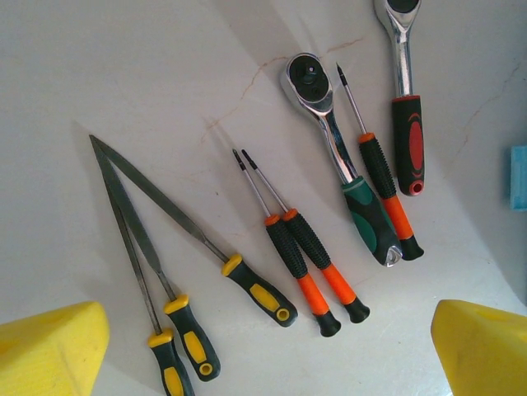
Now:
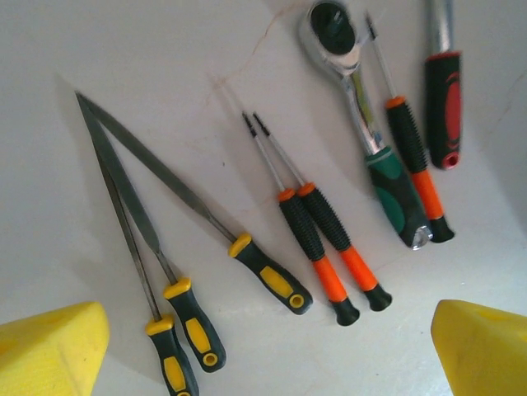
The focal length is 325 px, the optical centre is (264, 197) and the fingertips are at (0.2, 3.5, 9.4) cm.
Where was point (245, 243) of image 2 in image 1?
[236, 263]
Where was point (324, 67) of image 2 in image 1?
[302, 110]
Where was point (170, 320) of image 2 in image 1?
[170, 333]
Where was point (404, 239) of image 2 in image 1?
[377, 258]
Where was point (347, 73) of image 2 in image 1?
[322, 114]
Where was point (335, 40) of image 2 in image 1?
[311, 87]
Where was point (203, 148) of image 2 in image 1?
[199, 180]
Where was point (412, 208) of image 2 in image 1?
[383, 230]
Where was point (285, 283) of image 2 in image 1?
[272, 298]
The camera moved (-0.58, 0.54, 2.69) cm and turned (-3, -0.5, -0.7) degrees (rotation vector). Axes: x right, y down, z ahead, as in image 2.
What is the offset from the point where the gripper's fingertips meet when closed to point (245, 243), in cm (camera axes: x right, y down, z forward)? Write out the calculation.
Match in image 1: (236, 263)
Lens distortion: small
Corrected for the turn = (236, 263) rotated by (3, 0.5, 0.7) degrees = (238, 245)
Shift in x = 238 - 245 = -7 px, too small to triangulate
Depth ≈ 18.6 cm
Right of the camera = (x - centre x) × depth / focal length = (245 - 264) × 18.6 / 325 = -1.1 cm
Down from the camera = (y - centre y) × depth / focal length = (243 - 197) × 18.6 / 325 = 2.6 cm
From the fingertips = (right, down, depth) - fingertips = (-1.1, 2.6, 18.6) - (0.2, 3.5, 9.4) = (-1.3, -0.9, 9.2) cm
If I closed now, would that point be between the fingertips? no
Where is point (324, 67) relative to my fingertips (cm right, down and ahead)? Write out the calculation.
Match in image 1: (302, 110)
Lens distortion: small
Corrected for the turn = (302, 110) rotated by (3, 0.5, 0.7) degrees = (307, 92)
Shift in y = 92 - 67 = 25 px
Pixels from centre = 92 - 197 = -105 px
Depth = (focal length × move down - pixels from centre × move ahead) / shift = (325 × 0.54 - (-105) × 2.69) / 25 = (175.5 - (-282.45)) / 25 = 457.95 / 25 = 18.3 cm
Right of the camera = (x - centre x) × depth / focal length = (324 - 264) × 18.3 / 325 = 3.4 cm
Down from the camera = (y - centre y) × depth / focal length = (67 - 197) × 18.3 / 325 = -7.3 cm
From the fingertips = (right, down, depth) - fingertips = (3.4, -7.3, 18.3) - (0.2, 3.5, 9.4) = (3.2, -10.8, 8.9) cm
If I closed now, would that point be between the fingertips? no
